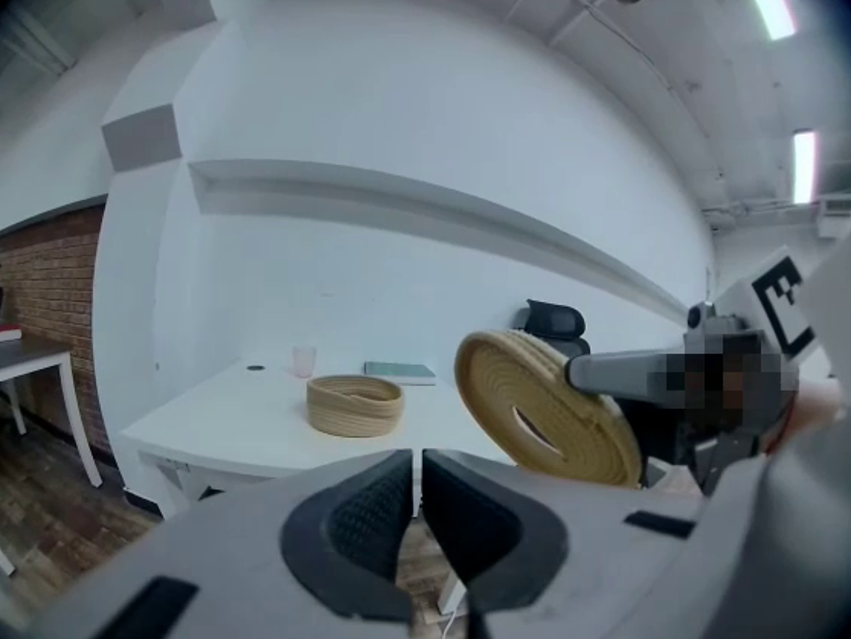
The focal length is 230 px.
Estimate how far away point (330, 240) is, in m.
0.816
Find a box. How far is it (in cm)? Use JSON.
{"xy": [353, 404], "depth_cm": 41.5}
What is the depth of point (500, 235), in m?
0.984
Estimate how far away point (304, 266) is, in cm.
80.7
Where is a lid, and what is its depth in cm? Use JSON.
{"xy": [540, 407], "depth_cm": 18.7}
